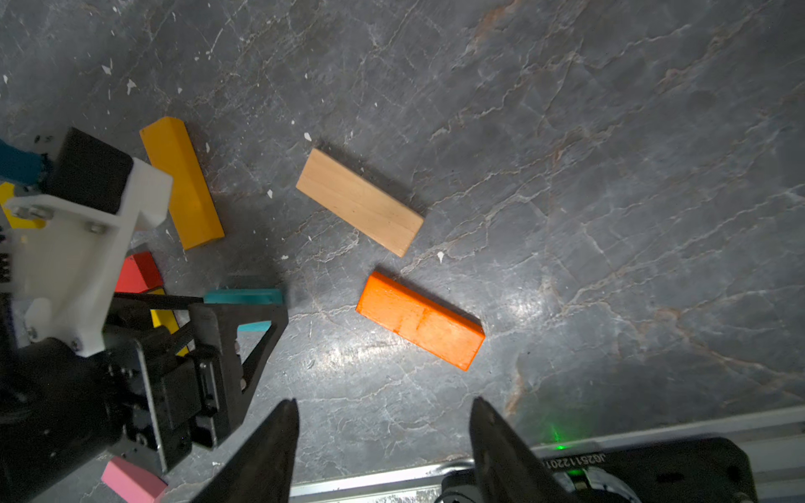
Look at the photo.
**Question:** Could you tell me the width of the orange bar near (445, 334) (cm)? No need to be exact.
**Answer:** 3 cm

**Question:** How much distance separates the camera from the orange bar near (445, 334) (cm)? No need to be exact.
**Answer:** 20 cm

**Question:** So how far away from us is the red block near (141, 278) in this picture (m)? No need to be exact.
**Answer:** 0.24 m

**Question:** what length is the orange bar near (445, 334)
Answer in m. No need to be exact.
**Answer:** 0.09 m

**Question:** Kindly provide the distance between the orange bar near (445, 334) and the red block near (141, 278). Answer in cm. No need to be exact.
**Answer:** 25 cm

